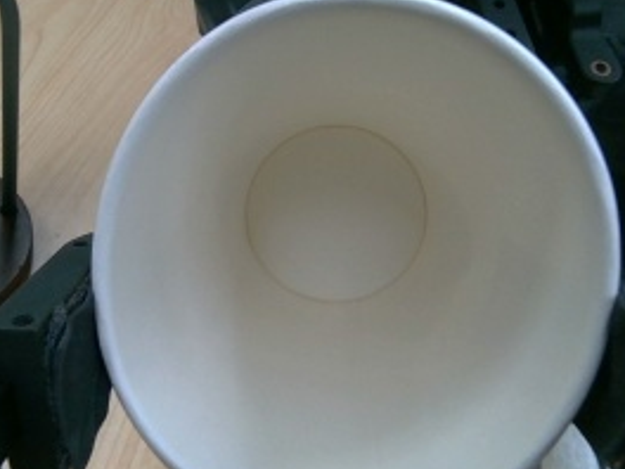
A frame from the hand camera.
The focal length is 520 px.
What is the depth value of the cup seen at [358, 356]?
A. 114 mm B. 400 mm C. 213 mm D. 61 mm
A.
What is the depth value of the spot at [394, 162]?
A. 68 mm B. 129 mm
B.
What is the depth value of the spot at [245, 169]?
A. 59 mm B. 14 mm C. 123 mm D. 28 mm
C.
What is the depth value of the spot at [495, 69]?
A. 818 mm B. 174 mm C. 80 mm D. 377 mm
C.
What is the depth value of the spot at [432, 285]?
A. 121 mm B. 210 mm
A.
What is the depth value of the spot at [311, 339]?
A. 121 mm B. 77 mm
A.
